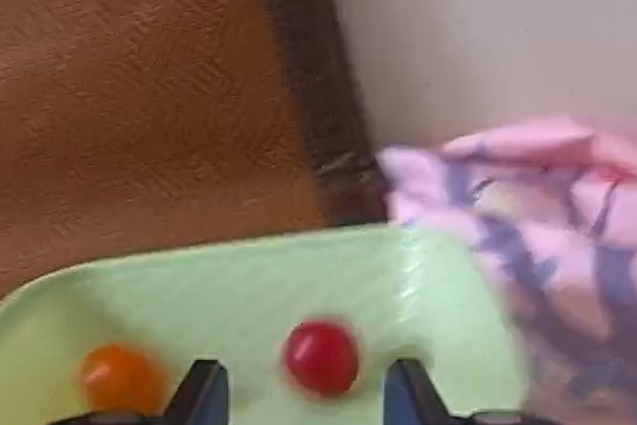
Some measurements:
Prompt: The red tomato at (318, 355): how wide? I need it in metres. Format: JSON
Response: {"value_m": 0.027}

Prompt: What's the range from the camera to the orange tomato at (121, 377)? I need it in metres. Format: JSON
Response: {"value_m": 0.290}

